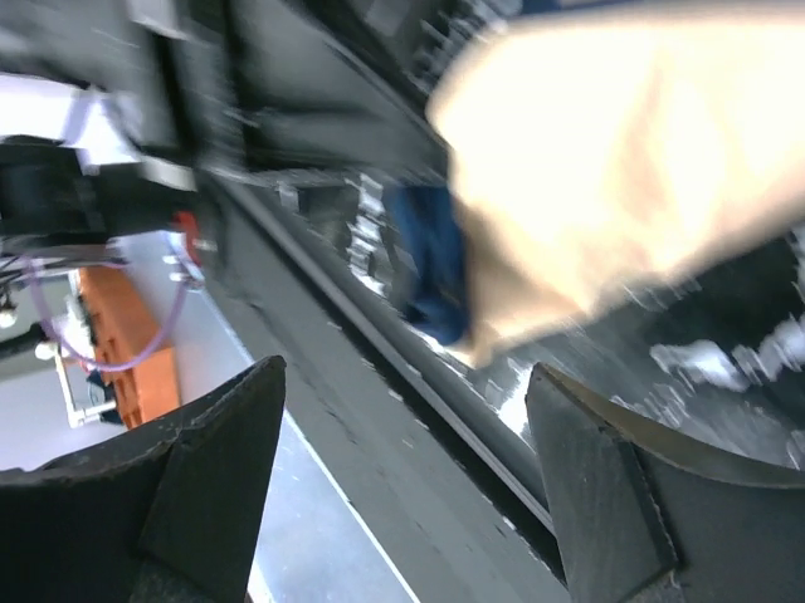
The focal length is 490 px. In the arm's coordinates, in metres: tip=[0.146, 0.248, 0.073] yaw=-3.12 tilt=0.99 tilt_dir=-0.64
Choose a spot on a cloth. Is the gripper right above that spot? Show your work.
Cloth: at (624, 138)
Going straight down, the gripper lands at: (505, 331)
Offset right in the picture ≈ 0.036 m
Offset up in the picture ≈ 0.066 m
Picture right, in the arm's axes = (cos(yaw), sin(yaw)) = (cos(-3.12), sin(-3.12)) = (-1.000, -0.022)
Picture up, in the arm's axes = (-sin(yaw), cos(yaw)) = (0.022, -1.000)
Move = offset right · picture right + offset up · picture up = 0.036 · (-1.000, -0.022) + 0.066 · (0.022, -1.000) = (-0.035, -0.067) m
Goal = tip + move = (0.146, 0.248) + (-0.035, -0.067) = (0.111, 0.181) m
Distance to move = √((-0.035)² + (-0.067)²) = 0.076 m
Lined up (within 0.02 m)? 0.076 ≥ 0.02, so no
